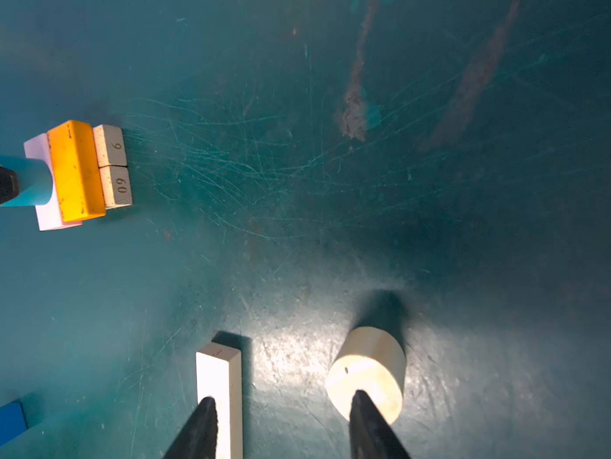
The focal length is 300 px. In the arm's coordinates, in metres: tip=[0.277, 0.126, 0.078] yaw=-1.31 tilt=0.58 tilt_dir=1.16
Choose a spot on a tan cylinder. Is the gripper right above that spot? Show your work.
Tan cylinder: at (367, 366)
Where the gripper would land: (332, 329)
Gap right in the picture ≈ 0.023 m
Gap up in the picture ≈ 0.001 m
Picture right, in the arm's axes = (cos(yaw), sin(yaw)) = (cos(-1.31), sin(-1.31)) = (0.258, -0.966)
Picture up, in the arm's axes = (-sin(yaw), cos(yaw)) = (0.966, 0.258)
Move = gap right · picture right + gap up · picture up = 0.023 · (0.258, -0.966) + 0.001 · (0.966, 0.258) = (0.007, -0.022) m
Goal = tip + move = (0.277, 0.126) + (0.007, -0.022) = (0.284, 0.104) m
Length of the move = √(0.007² + (-0.022)²) = 0.023 m
Lined up (within 0.02 m)? 0.023 ≥ 0.02, so no
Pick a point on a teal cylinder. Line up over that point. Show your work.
Teal cylinder: at (32, 170)
Where the gripper would land: (332, 329)
Gap right in the picture ≈ -0.191 m
Gap up in the picture ≈ 0.081 m
Picture right, in the arm's axes = (cos(yaw), sin(yaw)) = (cos(-1.31), sin(-1.31)) = (0.258, -0.966)
Picture up, in the arm's axes = (-sin(yaw), cos(yaw)) = (0.966, 0.258)
Move = gap right · picture right + gap up · picture up = -0.191 · (0.258, -0.966) + 0.081 · (0.966, 0.258) = (0.029, 0.205) m
Goal = tip + move = (0.277, 0.126) + (0.029, 0.205) = (0.306, 0.331) m
Length of the move = √(0.029² + 0.205²) = 0.207 m
Lined up before the move (within 0.02 m)? 0.207 ≥ 0.02, so no
